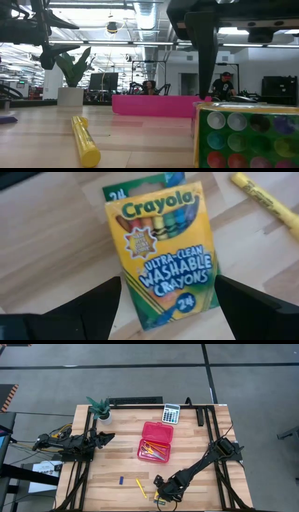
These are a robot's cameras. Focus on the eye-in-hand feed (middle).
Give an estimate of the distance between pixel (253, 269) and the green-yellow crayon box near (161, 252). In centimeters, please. approx. 12.7 centimeters
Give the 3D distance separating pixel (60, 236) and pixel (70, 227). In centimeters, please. approx. 1.2 centimeters
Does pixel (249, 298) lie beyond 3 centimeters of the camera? yep
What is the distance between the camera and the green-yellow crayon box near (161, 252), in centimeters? approx. 10.1 centimeters
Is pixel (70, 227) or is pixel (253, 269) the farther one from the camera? pixel (253, 269)
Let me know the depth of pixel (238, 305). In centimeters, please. approx. 8.0 centimeters
